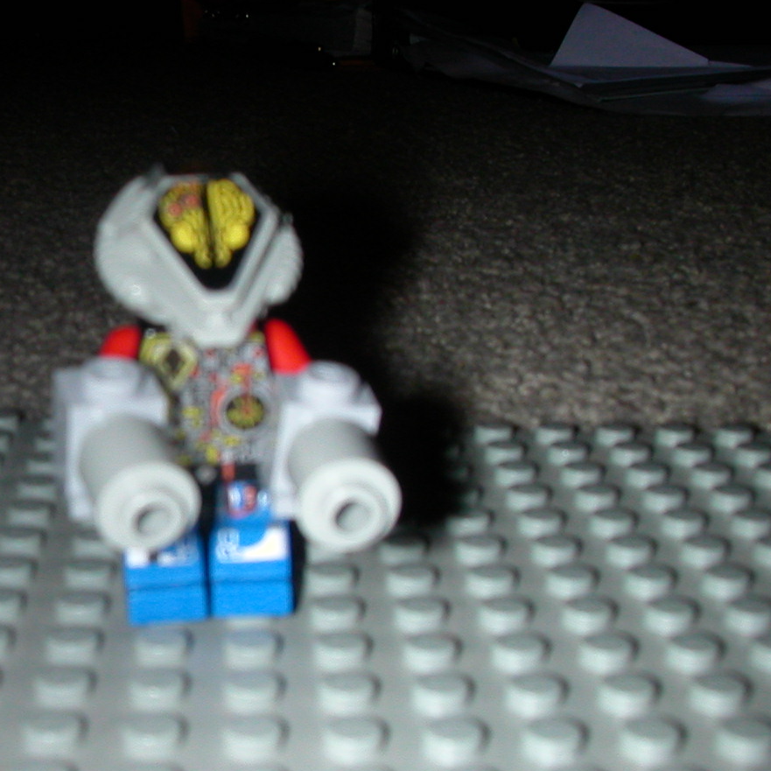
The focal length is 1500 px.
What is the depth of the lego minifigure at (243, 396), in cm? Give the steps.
Edge pixels: (226, 175), (226, 618)
Physical size ≈ 3.8 cm
Size in pixels = 618 − 175 = 443 px
Distance from the camera = focal length × physical size / size in pixels = 1500 × 3.8 / 443 = 12.9 cm
